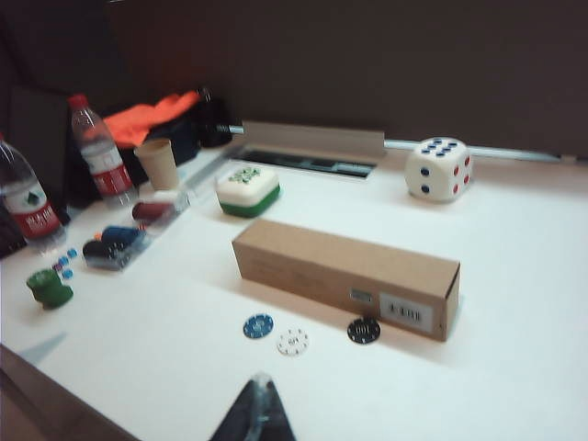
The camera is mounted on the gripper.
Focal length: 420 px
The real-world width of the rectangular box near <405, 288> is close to 8.8 cm.
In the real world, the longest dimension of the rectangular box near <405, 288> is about 29.2 cm.
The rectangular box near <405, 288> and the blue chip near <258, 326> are 19.1 cm apart.
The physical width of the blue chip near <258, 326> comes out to 3.8 cm.
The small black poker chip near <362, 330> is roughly 3.8 cm across.
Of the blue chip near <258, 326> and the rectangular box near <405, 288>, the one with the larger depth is the blue chip.
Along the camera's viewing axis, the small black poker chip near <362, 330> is 49.3 cm out.
